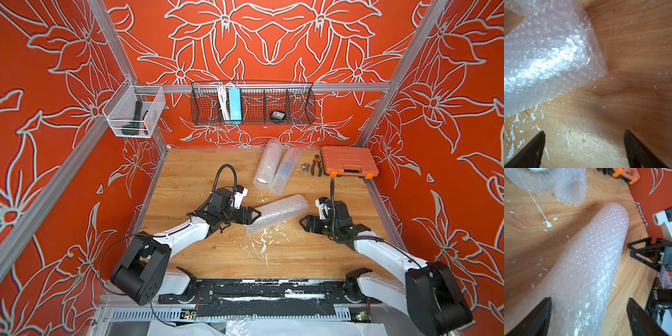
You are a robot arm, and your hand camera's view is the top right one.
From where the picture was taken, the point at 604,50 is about 0.13 metres away.
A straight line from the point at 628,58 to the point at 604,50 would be 0.03 metres long.
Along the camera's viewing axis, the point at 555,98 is 0.16 metres out.
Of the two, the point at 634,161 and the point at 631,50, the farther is the point at 631,50.
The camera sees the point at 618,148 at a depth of 0.11 metres.
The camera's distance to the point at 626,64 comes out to 0.12 metres.
